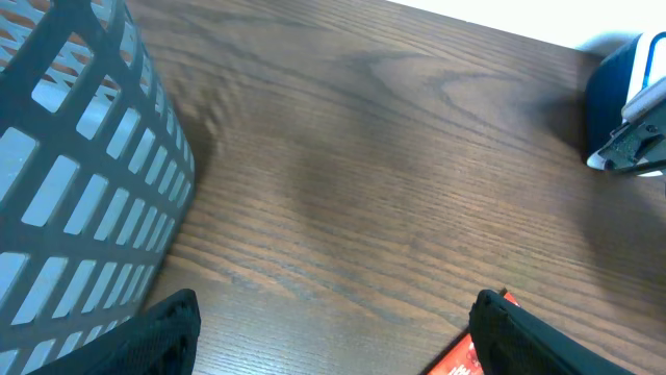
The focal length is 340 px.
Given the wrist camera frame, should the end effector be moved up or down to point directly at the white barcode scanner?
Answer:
Up, toward the white barcode scanner.
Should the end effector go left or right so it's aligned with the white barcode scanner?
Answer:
I'd say right.
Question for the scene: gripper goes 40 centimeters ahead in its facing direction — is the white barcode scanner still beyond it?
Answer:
Nope
